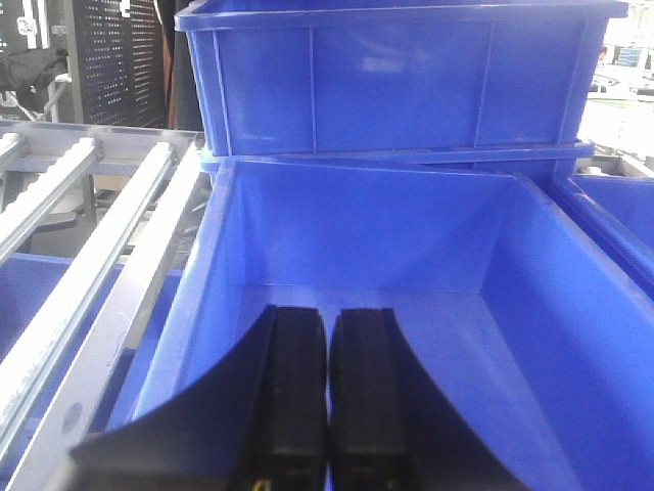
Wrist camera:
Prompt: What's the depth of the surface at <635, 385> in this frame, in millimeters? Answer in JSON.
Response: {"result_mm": 352}

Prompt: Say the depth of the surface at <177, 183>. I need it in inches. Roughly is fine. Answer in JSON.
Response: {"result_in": 30}

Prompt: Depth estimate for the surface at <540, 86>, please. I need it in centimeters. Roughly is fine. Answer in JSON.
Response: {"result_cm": 55}

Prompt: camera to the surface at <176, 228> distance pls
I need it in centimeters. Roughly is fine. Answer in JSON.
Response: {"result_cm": 65}

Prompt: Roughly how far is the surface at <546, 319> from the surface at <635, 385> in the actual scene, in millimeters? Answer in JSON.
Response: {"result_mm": 123}

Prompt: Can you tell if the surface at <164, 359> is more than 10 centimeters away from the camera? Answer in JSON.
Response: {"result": true}

